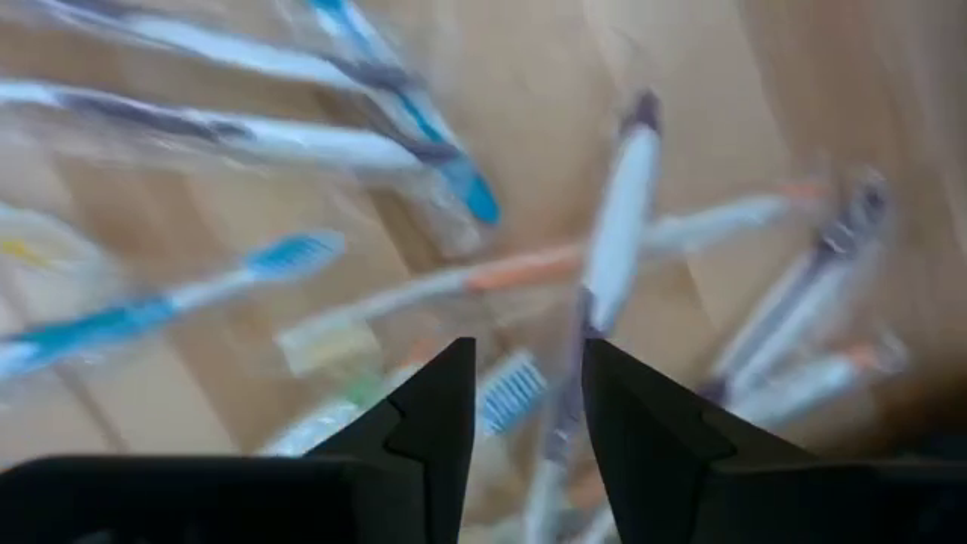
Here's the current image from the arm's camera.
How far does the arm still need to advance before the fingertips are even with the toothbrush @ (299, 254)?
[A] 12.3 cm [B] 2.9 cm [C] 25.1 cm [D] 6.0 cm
[D]
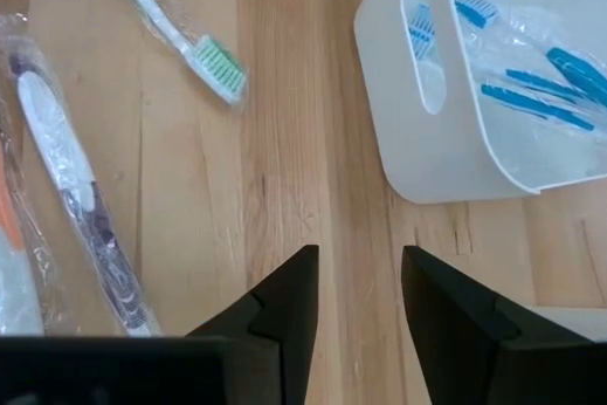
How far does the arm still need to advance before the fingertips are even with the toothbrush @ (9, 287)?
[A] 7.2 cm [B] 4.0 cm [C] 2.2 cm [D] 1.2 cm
[C]
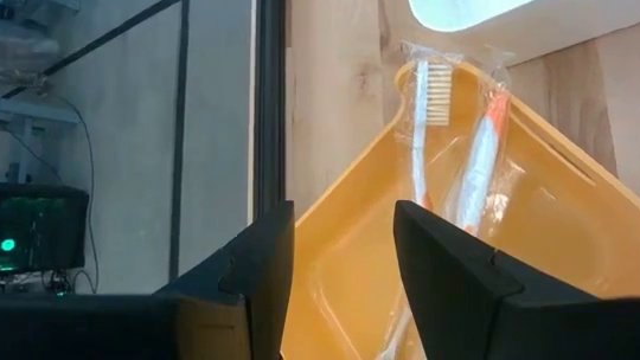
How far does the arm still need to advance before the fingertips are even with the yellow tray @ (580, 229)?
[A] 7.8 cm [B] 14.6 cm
[A]
